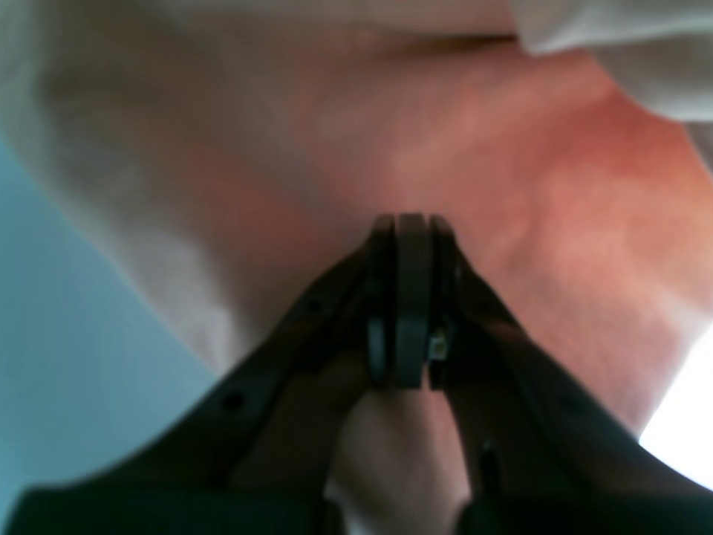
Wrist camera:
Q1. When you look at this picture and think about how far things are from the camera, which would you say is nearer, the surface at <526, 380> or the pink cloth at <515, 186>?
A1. the surface at <526, 380>

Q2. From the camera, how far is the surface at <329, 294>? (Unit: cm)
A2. 9.0 cm

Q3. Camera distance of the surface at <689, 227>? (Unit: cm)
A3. 13.4 cm

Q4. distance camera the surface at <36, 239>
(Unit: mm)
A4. 117 mm

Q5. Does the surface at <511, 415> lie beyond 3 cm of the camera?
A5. yes

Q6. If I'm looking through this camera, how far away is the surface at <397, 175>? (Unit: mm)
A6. 127 mm

